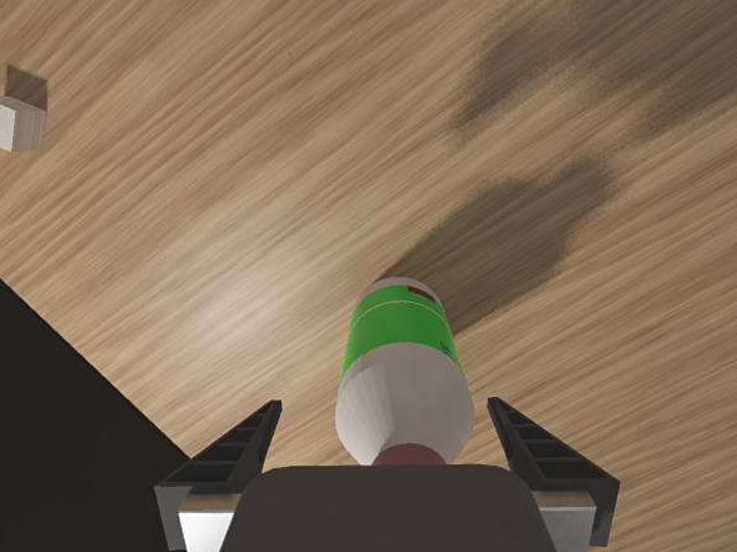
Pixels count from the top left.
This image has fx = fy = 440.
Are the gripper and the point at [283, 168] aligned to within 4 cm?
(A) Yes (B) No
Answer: (B)
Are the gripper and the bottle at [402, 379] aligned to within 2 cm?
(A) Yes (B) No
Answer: (A)
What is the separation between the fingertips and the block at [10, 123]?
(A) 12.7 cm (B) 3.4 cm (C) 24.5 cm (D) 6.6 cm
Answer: (C)
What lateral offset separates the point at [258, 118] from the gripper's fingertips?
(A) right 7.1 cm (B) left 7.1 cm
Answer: (B)
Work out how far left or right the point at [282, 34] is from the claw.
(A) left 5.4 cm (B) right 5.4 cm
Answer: (A)
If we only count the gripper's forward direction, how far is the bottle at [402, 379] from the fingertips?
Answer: 2.1 cm.
